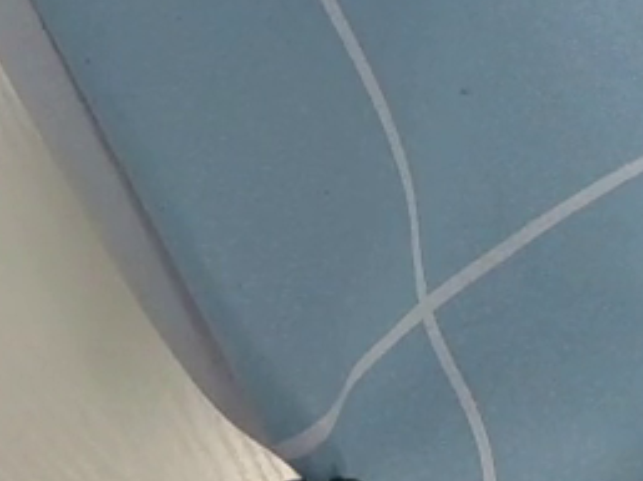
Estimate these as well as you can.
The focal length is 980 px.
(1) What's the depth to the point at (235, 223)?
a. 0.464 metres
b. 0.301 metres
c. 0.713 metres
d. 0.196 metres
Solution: d
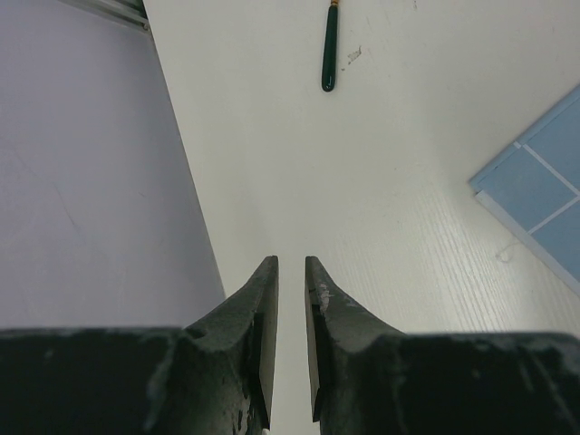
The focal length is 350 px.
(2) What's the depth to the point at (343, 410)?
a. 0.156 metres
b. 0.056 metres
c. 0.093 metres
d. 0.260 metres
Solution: b
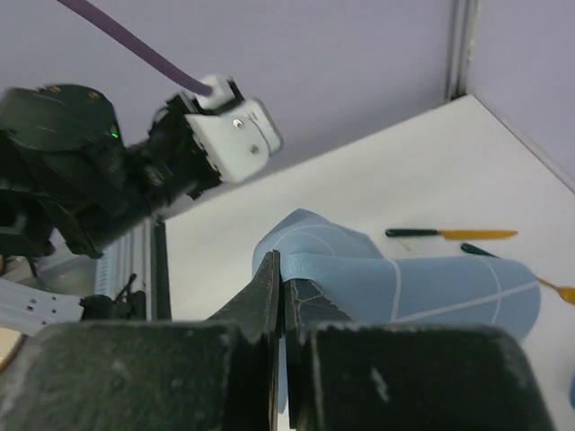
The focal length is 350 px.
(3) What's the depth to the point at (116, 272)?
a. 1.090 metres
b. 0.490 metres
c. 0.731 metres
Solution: c
